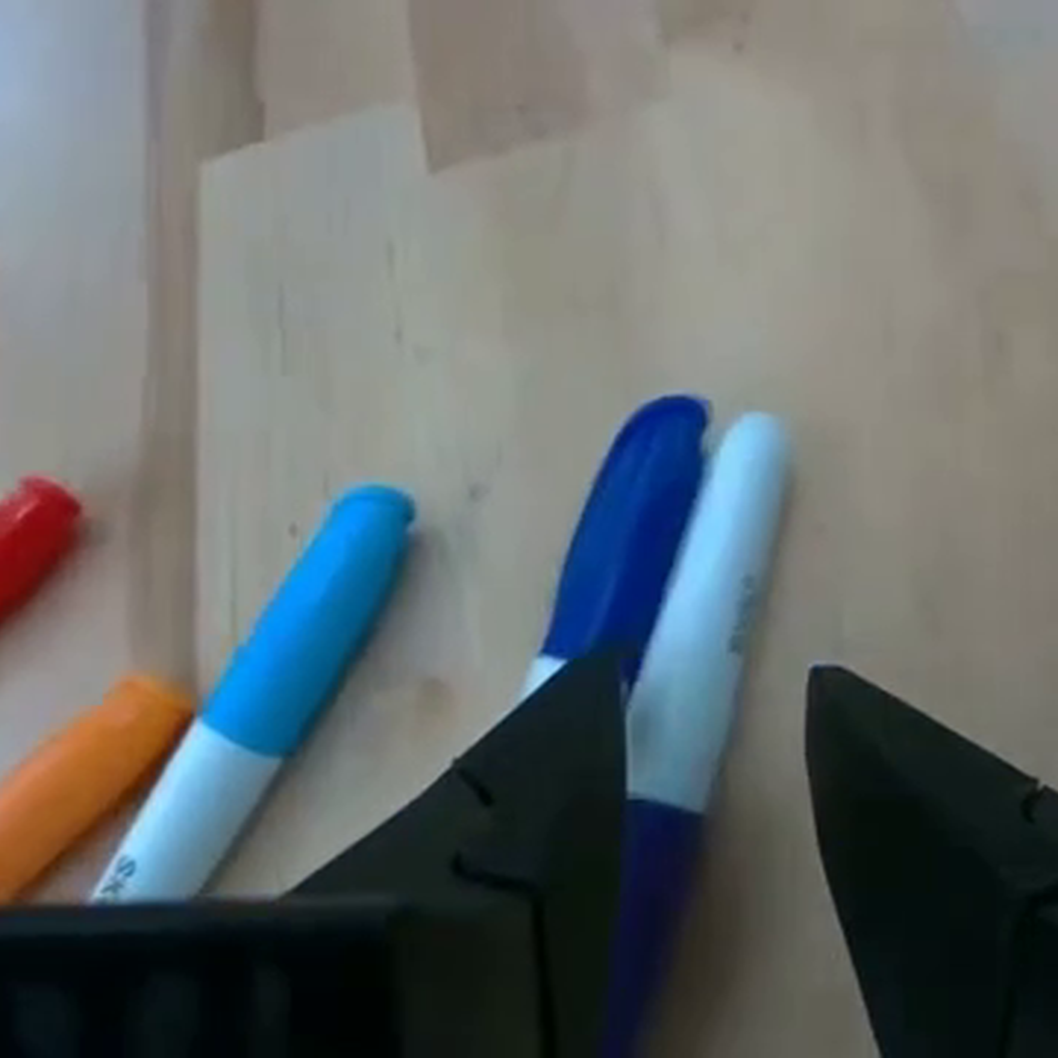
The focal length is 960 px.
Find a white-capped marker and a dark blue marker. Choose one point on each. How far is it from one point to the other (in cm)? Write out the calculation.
White-capped marker: at (715, 574), depth ≈ 11.9 cm
Dark blue marker: at (627, 515), depth ≈ 12.3 cm
Gap in the image plane ≈ 1.3 cm
Depth gap = 12.3 - 11.9 = 0.4 cm
Total distance = sqrt(gap in the image plane^2 + depth gap^2) = sqrt(1.3^2 + 0.4^2) = 1.4 cm
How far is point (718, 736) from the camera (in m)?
0.113
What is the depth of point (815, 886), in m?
0.109
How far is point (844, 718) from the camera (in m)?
0.091
